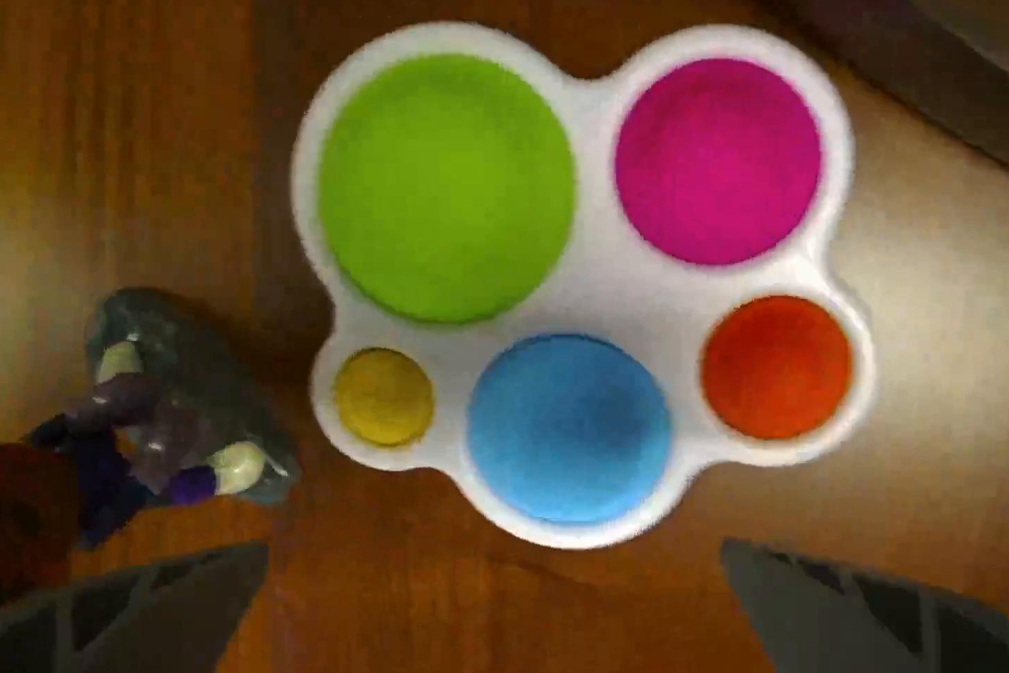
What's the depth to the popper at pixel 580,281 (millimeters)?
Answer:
Around 152 millimeters.
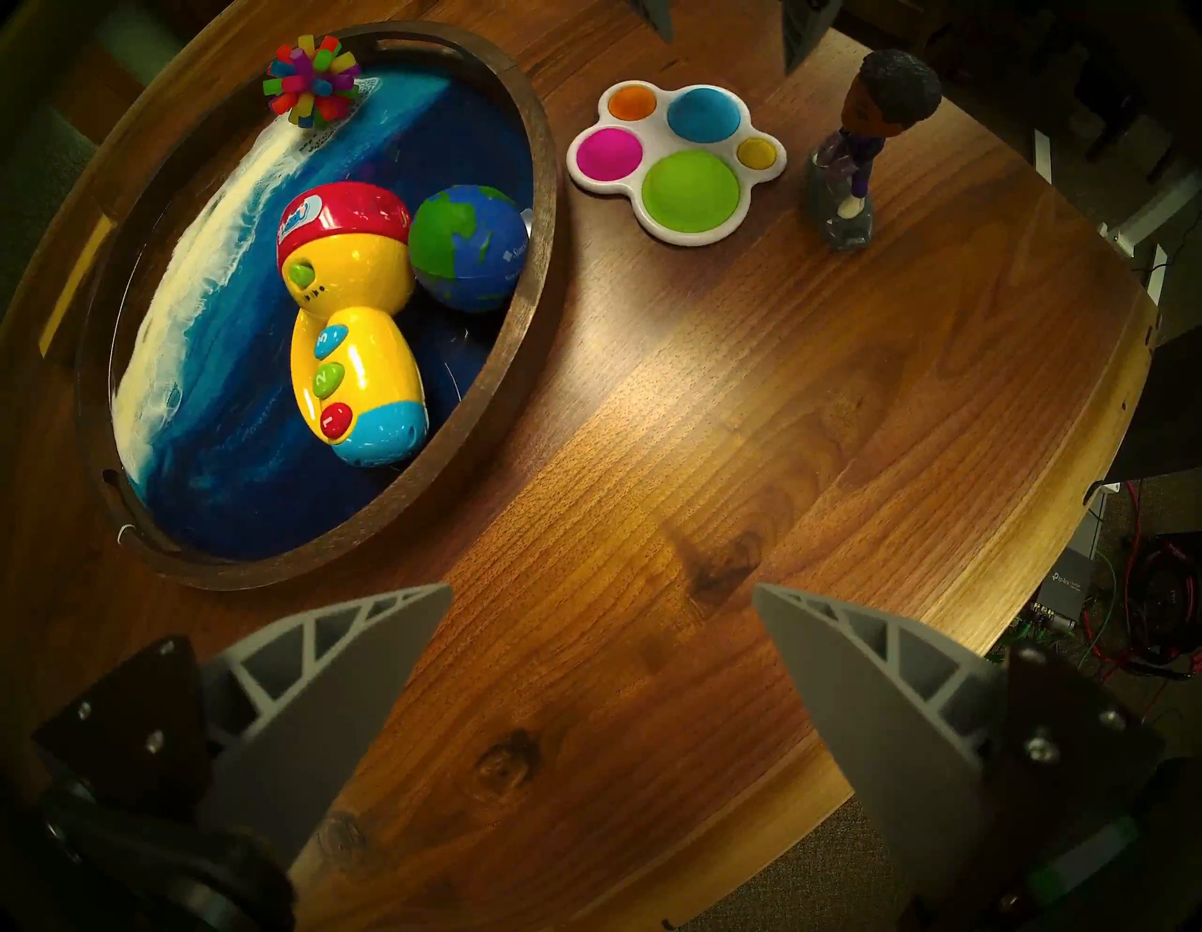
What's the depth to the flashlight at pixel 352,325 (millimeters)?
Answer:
Around 220 millimeters.
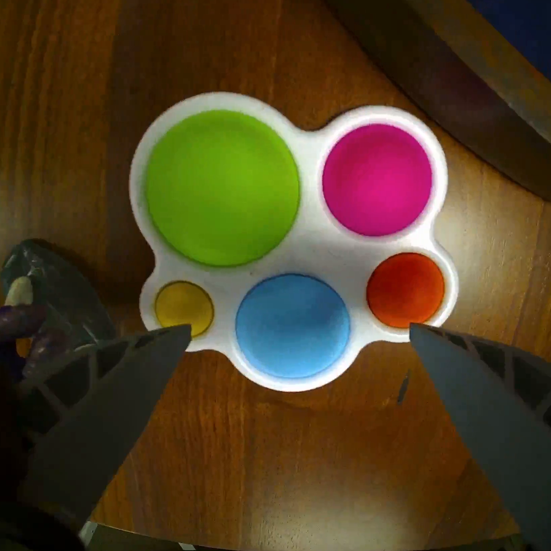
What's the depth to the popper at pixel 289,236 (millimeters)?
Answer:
Around 128 millimeters.
